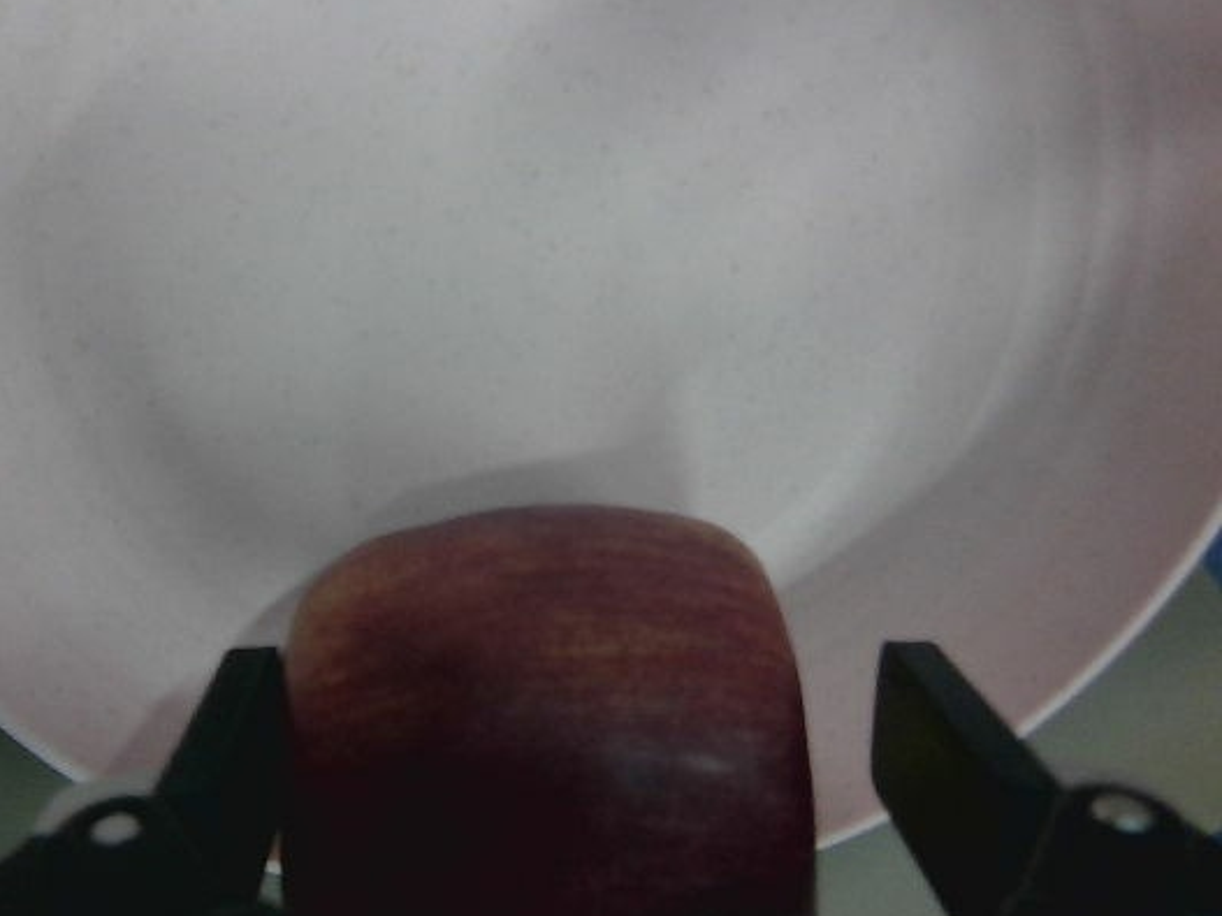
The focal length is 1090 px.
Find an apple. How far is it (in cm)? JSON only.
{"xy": [550, 764], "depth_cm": 11.7}
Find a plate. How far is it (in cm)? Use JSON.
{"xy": [219, 228], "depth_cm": 15.4}
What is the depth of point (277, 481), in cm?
17.1
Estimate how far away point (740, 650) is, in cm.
12.5
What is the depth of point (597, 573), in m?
0.128
